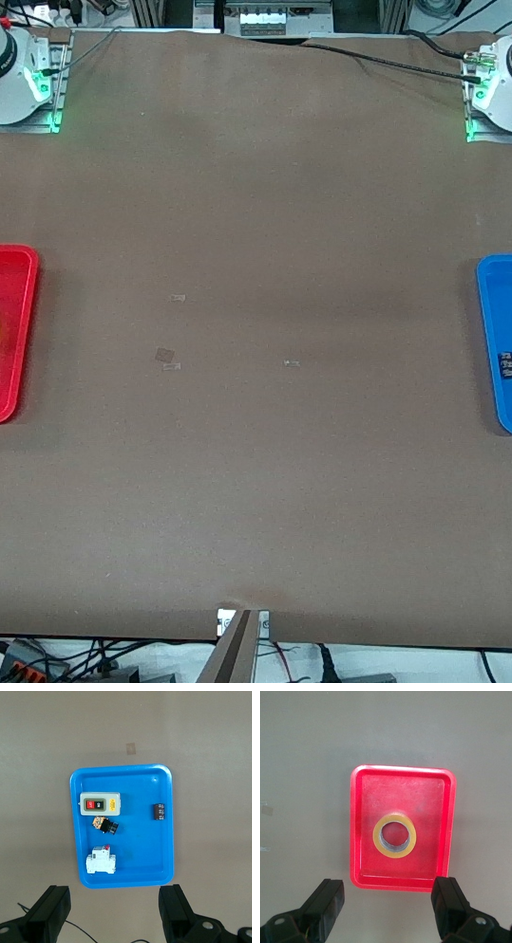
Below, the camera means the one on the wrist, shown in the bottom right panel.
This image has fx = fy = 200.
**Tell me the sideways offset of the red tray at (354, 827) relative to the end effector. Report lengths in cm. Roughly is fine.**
left by 11 cm

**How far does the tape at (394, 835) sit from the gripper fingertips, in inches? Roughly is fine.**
16 in

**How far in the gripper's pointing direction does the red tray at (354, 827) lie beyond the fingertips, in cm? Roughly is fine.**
37 cm

